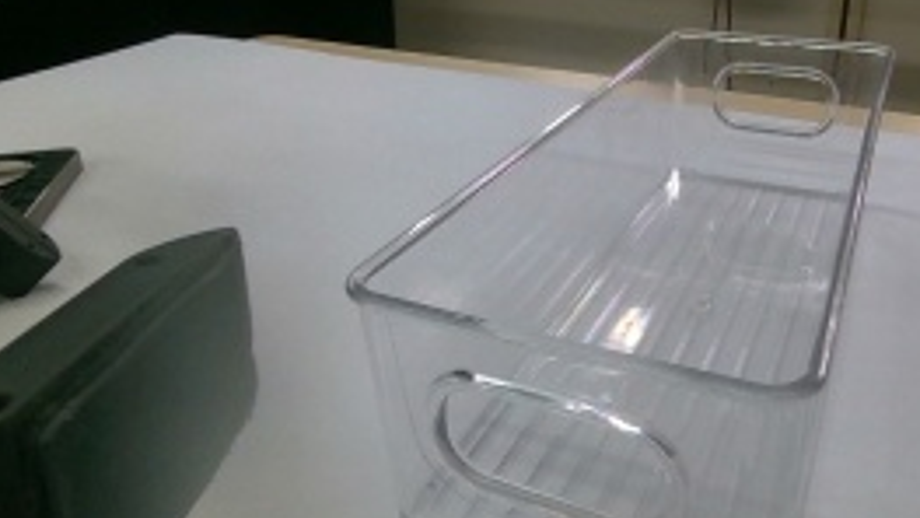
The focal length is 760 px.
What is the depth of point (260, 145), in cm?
44.6
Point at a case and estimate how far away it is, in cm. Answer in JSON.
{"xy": [599, 306], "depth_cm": 28.4}
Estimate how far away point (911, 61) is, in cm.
142.5
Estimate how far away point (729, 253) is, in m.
0.32
